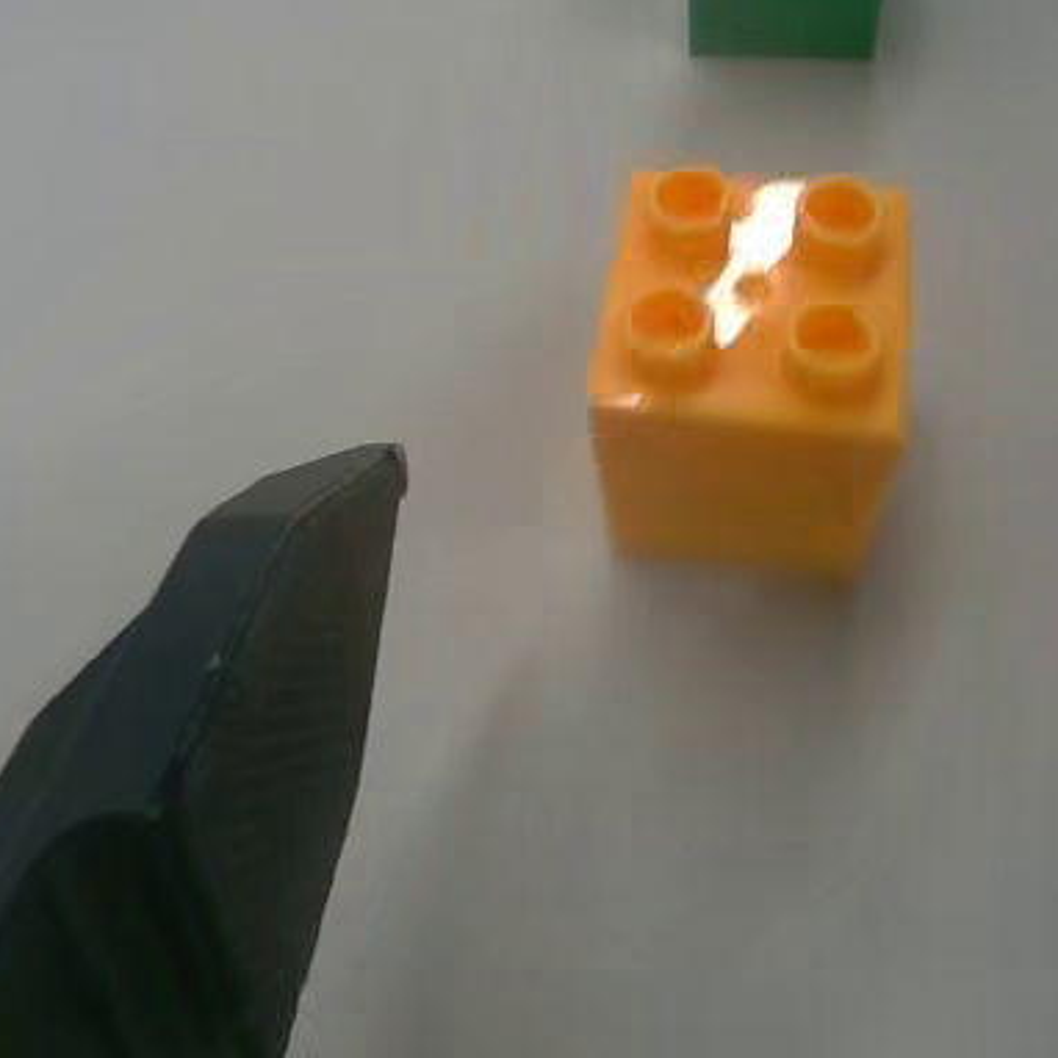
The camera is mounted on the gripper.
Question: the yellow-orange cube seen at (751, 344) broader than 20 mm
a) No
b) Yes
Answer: b

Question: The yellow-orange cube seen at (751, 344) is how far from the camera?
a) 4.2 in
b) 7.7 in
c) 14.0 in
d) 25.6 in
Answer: a

